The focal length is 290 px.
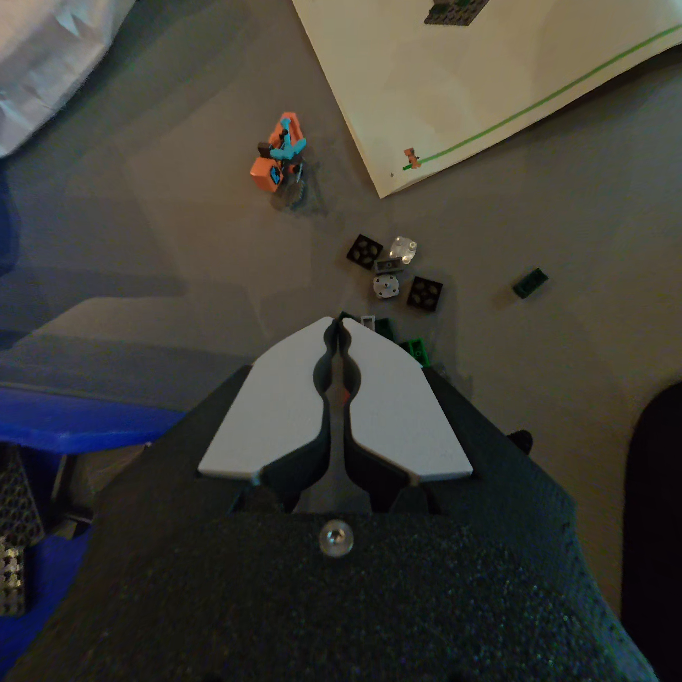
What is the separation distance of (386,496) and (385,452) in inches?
0.49

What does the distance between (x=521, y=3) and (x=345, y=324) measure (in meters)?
0.211

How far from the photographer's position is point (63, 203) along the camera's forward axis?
196 millimetres

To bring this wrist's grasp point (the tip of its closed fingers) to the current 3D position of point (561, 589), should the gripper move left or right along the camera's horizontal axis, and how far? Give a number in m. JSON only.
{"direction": "right", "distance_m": 0.037}

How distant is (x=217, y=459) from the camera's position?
0.216 ft

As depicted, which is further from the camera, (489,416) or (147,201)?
(147,201)

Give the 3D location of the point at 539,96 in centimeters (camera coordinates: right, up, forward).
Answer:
(10.9, 13.5, 15.7)

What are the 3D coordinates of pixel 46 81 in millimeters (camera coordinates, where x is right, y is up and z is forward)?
(-188, 166, 183)

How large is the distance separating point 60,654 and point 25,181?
0.953ft

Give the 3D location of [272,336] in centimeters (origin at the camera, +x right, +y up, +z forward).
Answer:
(-4.1, 0.2, 17.1)

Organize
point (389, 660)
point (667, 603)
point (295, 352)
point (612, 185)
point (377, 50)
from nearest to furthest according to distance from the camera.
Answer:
point (389, 660) < point (295, 352) < point (667, 603) < point (612, 185) < point (377, 50)

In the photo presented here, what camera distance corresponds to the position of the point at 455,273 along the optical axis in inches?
6.44

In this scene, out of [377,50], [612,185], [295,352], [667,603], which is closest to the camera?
[295,352]

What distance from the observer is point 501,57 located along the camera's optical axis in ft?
0.533

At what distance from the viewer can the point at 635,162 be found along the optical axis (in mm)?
158

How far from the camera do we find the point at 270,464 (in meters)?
0.064

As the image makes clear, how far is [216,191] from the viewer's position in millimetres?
185

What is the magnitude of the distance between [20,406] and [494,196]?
0.232 m

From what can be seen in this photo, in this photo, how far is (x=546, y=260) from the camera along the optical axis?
15.8 cm

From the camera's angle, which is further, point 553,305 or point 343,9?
point 343,9

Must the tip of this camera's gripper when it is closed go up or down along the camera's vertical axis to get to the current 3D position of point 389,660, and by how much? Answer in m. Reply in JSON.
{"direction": "down", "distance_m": 0.051}

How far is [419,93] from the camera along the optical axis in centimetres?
17.2

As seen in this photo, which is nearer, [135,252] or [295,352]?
[295,352]

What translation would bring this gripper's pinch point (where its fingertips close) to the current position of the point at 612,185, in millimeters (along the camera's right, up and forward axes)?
(152, 77, 14)

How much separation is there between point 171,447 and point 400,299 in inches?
5.20

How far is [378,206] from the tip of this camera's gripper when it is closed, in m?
0.081

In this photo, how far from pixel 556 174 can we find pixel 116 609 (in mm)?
237
